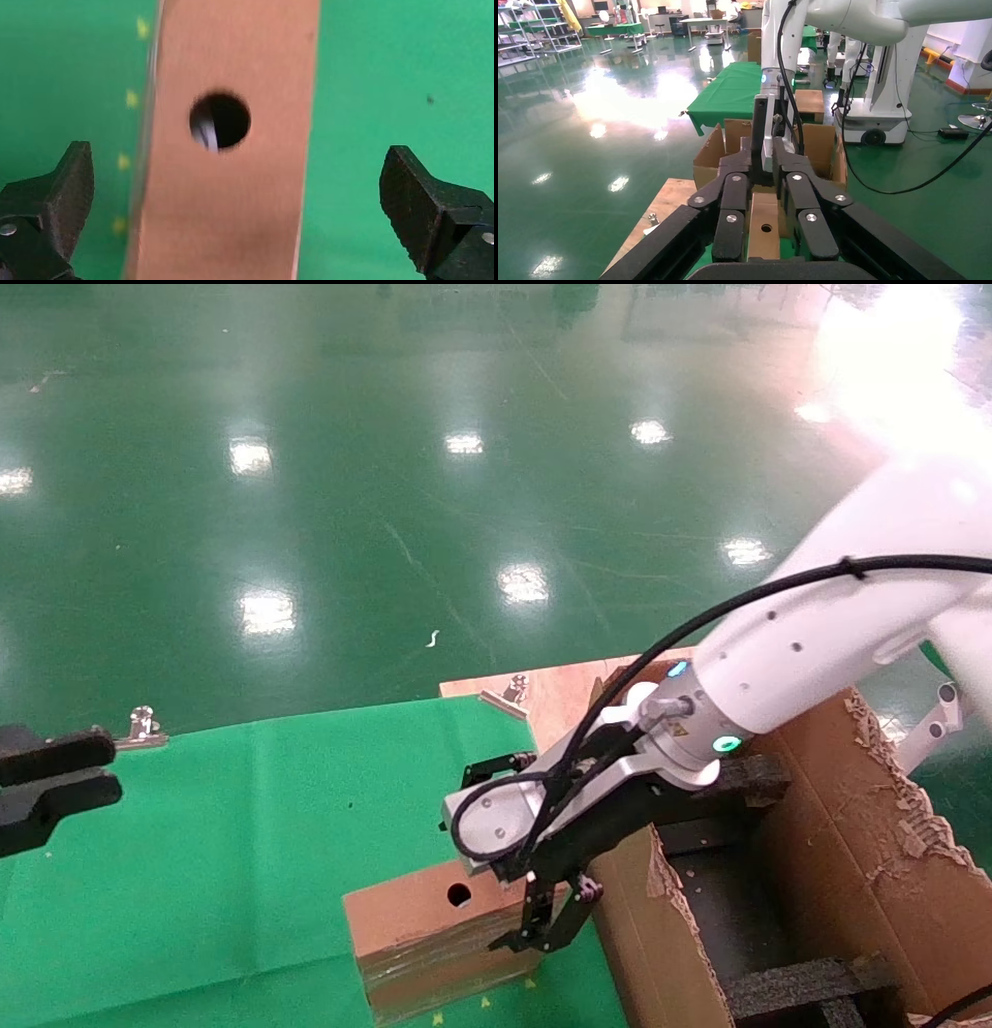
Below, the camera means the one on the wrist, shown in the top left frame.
> Need to know the nearer one: the spot at (474, 33) or the spot at (72, 52).
spot at (72, 52)
> What is the depth value of the spot at (348, 215) (inches)? Digits only.
16.3
> Depth estimate for the spot at (108, 174), please. Use inches. Digits only.
14.6
> How far are the spot at (72, 52) and the spot at (348, 215) from each other (inches)? Digits only.
10.9
